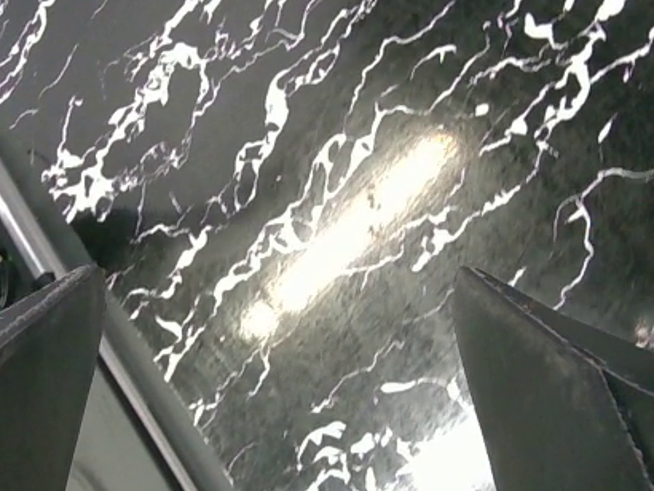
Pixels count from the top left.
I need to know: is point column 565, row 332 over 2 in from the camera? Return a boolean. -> True
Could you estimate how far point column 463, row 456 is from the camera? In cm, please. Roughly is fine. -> Around 33 cm.
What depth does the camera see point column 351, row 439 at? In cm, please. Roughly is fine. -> Around 36 cm.
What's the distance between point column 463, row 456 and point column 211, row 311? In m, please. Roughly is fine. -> Around 0.17 m.
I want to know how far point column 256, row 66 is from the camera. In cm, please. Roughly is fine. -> Around 38 cm.
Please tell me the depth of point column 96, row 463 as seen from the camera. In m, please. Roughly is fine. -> Around 0.43 m.
